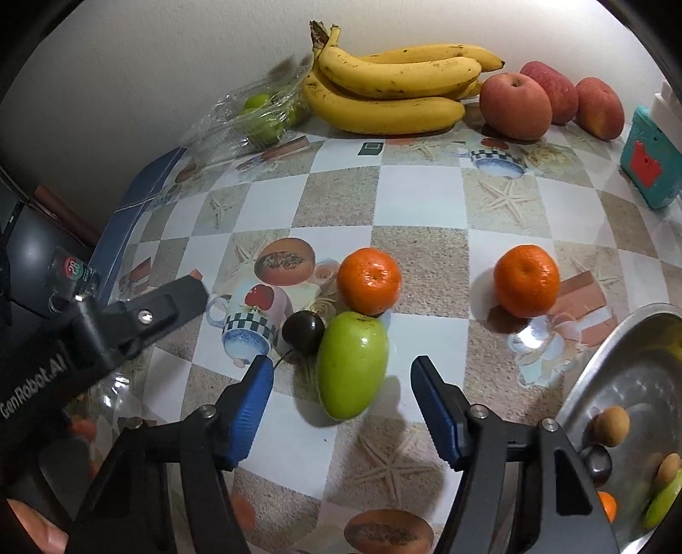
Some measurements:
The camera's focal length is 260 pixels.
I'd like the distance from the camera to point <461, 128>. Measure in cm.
20.0cm.
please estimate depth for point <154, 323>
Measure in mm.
It's roughly 77mm from the lens.
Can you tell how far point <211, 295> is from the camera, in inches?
Maybe 8.2in.
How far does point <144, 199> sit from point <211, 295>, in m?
The distance is about 0.359m.
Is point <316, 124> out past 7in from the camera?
Yes.
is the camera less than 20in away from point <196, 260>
Yes.
